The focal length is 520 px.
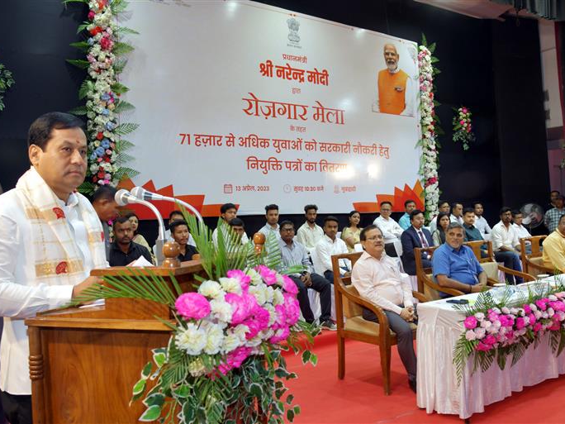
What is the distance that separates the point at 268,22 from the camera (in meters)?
6.45

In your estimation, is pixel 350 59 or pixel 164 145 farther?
pixel 350 59

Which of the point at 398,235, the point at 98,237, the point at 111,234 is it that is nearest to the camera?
the point at 98,237

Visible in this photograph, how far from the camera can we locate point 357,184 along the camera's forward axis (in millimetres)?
7279

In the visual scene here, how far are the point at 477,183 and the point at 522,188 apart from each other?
1.03 meters

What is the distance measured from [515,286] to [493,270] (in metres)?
1.22

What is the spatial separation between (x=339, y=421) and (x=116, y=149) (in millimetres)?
3508

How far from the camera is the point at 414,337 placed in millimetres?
3394

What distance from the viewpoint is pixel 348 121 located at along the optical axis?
23.8ft

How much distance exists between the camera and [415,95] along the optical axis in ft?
26.7

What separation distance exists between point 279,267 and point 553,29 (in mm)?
10908

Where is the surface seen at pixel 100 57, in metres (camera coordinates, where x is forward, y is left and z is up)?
(5.10, 1.79, 1.52)

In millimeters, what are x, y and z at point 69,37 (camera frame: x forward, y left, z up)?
(5231, 2148, 1760)

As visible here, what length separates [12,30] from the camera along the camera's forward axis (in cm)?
490

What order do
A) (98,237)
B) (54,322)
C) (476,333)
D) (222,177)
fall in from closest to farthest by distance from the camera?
(54,322)
(98,237)
(476,333)
(222,177)

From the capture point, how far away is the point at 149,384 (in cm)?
118

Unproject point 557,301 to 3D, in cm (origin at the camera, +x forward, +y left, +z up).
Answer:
(309, -164, -53)

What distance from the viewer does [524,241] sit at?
18.0ft

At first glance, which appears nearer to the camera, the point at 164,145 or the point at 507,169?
the point at 164,145

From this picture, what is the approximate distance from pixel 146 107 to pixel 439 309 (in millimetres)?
3814

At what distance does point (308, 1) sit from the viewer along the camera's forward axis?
7087 mm

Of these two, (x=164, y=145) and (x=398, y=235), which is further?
(x=398, y=235)

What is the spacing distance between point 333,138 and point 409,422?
15.8 ft
